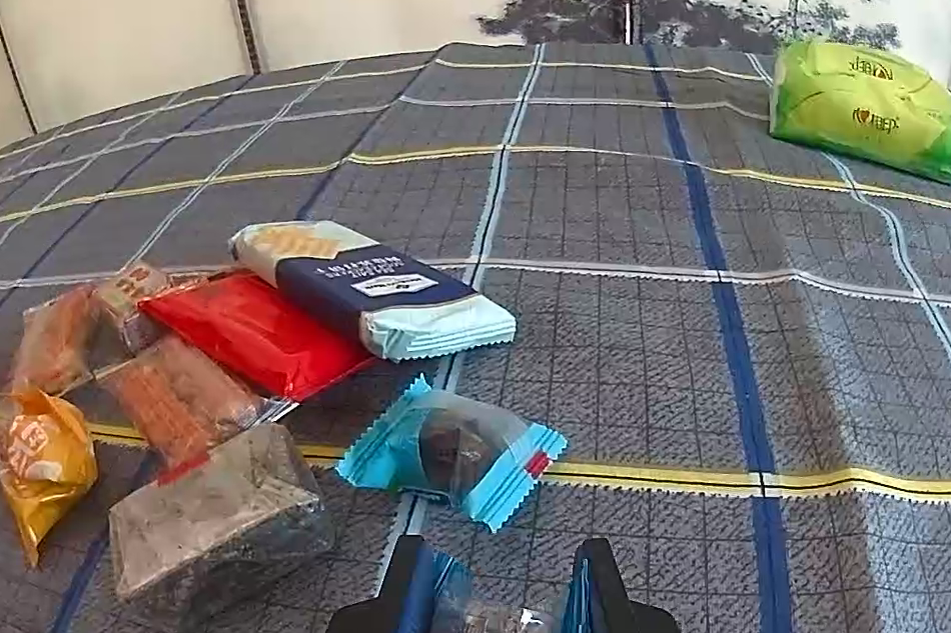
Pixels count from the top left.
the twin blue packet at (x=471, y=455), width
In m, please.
0.029 m
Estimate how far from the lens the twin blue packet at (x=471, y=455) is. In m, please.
0.163 m
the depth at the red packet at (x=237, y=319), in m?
0.210 m
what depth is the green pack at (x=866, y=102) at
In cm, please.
30.6 cm
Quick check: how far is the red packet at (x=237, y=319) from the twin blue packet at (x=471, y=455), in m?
0.109 m
